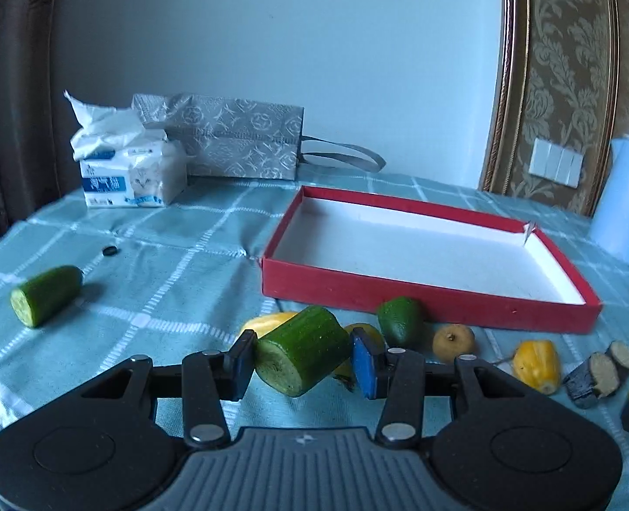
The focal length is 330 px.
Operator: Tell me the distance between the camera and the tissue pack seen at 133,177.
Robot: around 357mm
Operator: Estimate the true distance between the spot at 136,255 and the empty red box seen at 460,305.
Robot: around 289mm
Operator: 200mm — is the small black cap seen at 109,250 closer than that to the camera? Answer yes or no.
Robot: no
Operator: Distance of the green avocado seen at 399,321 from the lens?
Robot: around 206mm
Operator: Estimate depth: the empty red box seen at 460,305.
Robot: around 227mm
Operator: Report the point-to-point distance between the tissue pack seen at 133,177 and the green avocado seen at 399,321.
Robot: around 350mm
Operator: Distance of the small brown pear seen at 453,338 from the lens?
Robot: around 195mm
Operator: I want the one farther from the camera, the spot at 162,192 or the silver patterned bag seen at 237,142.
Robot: the silver patterned bag seen at 237,142
